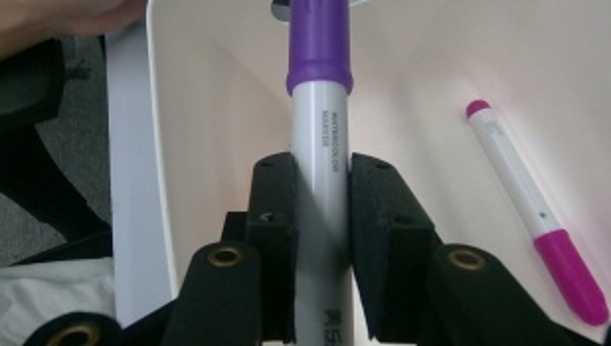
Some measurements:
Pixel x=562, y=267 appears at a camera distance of 9 inches.
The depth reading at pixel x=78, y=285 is 14 inches.
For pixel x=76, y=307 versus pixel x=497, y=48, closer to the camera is pixel x=497, y=48.
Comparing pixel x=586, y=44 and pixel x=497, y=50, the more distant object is pixel x=497, y=50.
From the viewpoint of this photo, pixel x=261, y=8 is 8 inches away.
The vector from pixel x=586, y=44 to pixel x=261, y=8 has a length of 6 inches.
